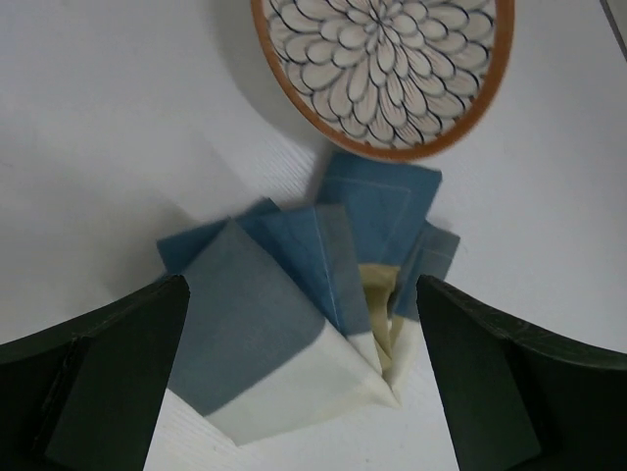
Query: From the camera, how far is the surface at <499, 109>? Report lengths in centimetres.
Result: 34.1
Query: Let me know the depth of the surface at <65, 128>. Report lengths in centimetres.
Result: 22.4
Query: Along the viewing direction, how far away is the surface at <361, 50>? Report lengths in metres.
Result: 0.277
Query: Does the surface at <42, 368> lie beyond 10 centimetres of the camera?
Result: No
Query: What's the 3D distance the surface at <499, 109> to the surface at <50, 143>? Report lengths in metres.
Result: 0.347
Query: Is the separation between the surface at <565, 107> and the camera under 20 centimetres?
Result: No
